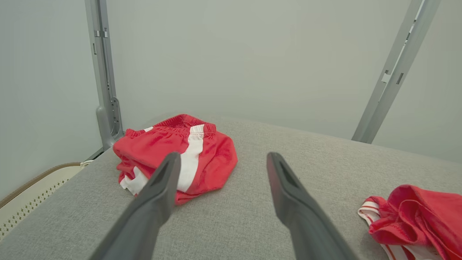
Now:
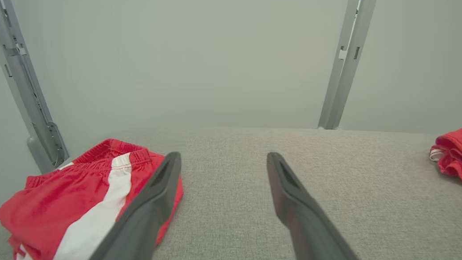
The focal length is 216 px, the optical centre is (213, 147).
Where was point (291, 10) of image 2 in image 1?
[345, 31]
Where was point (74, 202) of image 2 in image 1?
[166, 149]
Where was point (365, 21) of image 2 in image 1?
[413, 50]
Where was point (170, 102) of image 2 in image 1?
[218, 96]
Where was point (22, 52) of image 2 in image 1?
[105, 35]
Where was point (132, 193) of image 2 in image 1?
[204, 153]
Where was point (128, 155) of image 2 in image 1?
[202, 126]
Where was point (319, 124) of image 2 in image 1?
[354, 136]
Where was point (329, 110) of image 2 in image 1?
[365, 128]
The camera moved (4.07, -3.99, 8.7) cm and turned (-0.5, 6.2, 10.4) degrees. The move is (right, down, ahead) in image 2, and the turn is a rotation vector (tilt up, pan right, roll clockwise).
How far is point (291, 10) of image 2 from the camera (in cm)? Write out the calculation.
In image 1: (345, 31)
Lens distortion: small
Corrected for the turn = (345, 31) rotated by (0.5, -6.2, -10.4) degrees = (294, 16)
Parallax in y = 16 - 10 = 6 px, too small to triangulate
Depth by eye: about 58.4 cm
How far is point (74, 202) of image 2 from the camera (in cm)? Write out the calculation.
In image 1: (166, 149)
Lens distortion: small
Corrected for the turn = (166, 149) rotated by (0.5, -6.2, -10.4) degrees = (142, 158)
Parallax in x = 142 - 74 = 68 px
Pixels from centre = 142 - 213 = -71 px
Depth = (focal length * move right - pixels from centre * move ahead) / parallax = (216 * 4.07 - (-71) * 8.7) / 68 = (879.12 - (-617.7)) / 68 = 1496.82 / 68 = 22.0 cm
